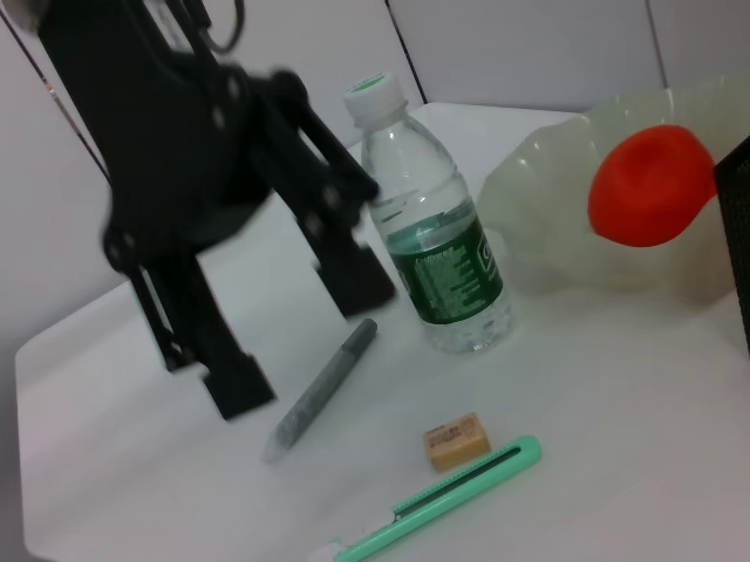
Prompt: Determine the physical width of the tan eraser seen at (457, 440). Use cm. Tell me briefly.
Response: Looks like 2.4 cm.

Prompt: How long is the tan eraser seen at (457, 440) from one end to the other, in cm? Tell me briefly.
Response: Best guess, 3.3 cm.

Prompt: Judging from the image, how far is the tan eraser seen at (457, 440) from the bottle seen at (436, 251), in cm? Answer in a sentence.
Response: It's about 10.9 cm.

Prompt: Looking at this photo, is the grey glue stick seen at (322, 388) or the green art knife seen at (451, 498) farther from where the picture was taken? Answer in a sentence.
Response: The grey glue stick, it's more distant.

